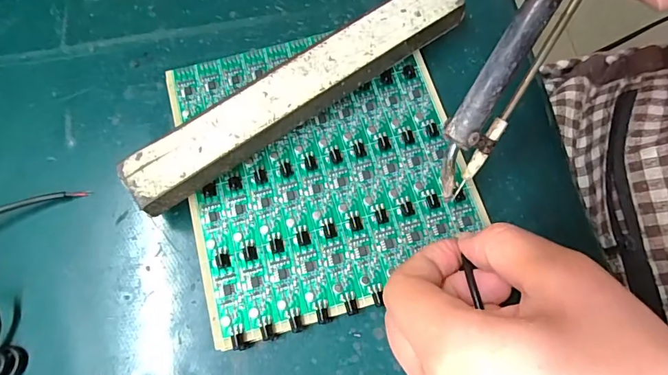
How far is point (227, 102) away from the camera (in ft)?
0.696

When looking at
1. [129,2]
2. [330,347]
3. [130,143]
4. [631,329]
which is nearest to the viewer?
[631,329]

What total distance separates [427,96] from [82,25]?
213mm

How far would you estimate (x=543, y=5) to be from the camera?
0.166 metres

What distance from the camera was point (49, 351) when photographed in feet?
0.672

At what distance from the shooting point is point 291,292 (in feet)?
0.669

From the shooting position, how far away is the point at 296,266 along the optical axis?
208 millimetres

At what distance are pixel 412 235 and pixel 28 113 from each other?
226 mm

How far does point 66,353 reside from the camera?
204 millimetres

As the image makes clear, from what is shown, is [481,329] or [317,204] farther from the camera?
[317,204]

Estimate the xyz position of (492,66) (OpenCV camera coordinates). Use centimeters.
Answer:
(6.5, -4.9, 17.5)

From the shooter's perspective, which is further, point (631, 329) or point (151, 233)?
point (151, 233)

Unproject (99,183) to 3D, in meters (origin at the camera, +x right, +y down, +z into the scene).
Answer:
(-0.126, -0.002, 0.231)

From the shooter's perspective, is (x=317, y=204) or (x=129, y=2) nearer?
(x=317, y=204)

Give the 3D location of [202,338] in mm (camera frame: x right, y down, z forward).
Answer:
(-63, 72, 205)

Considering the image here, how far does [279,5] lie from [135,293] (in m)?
0.186

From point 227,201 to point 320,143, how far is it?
0.187ft

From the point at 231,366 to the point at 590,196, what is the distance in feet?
0.836

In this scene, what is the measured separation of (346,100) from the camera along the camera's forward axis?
0.236m

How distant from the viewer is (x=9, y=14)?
0.877ft

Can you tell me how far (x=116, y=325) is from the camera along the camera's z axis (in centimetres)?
20.8

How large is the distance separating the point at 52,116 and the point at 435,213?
220 mm

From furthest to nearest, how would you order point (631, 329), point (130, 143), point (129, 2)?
point (129, 2)
point (130, 143)
point (631, 329)
